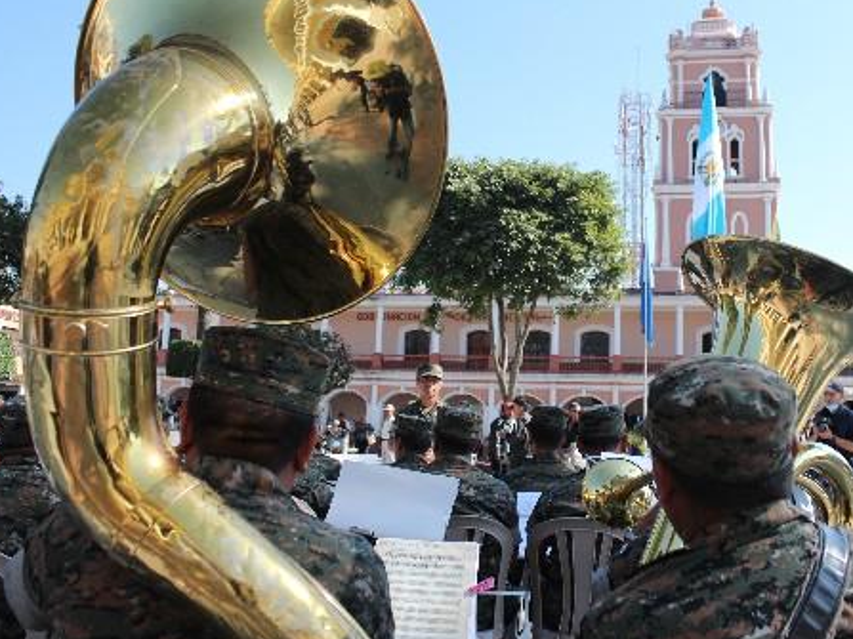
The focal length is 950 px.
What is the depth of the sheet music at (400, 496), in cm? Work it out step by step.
Edge pixels: (332, 490), (452, 512)
True span ≈ 31.4 cm
Span in the image = √((452 − 332)² + (512 − 490)²) = 122 px
Distance from the camera = focal length × true span ÷ span in the image = 950 × 31.4 ÷ 122 = 244.5 cm
